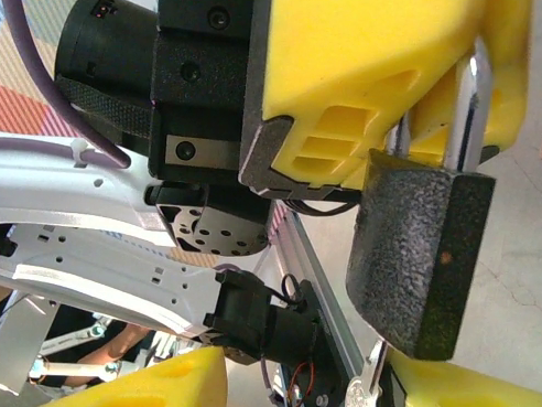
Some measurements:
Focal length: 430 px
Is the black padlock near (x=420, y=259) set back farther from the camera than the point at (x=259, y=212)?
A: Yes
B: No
B: No

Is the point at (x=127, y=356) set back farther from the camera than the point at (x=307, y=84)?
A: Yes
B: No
A: Yes

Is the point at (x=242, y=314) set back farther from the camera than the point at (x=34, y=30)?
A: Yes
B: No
B: No

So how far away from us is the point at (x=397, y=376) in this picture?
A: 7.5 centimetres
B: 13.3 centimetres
A: 7.5 centimetres

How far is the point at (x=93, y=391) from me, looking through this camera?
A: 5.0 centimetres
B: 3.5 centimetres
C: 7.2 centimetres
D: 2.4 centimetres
C: 7.2 centimetres

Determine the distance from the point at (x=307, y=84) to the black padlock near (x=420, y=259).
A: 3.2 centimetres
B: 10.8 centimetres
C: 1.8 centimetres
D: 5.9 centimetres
A: 3.2 centimetres

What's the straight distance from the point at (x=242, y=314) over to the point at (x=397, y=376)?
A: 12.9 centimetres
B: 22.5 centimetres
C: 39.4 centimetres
C: 39.4 centimetres

